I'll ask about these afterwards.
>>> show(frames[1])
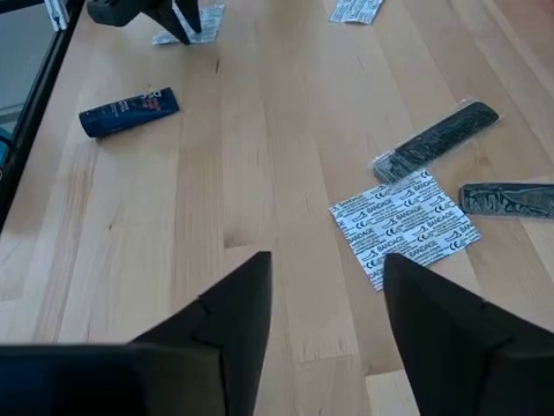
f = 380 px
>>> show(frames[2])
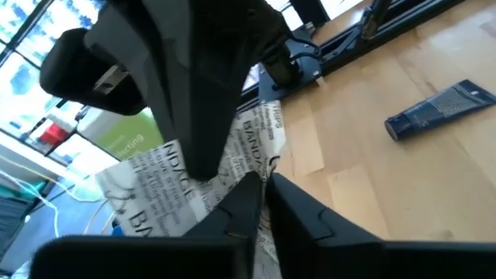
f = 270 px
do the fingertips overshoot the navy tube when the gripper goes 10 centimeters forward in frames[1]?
no
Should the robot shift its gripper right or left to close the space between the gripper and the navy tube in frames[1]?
left
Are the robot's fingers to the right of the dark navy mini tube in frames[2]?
no
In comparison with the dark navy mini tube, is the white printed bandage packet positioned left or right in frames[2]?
left
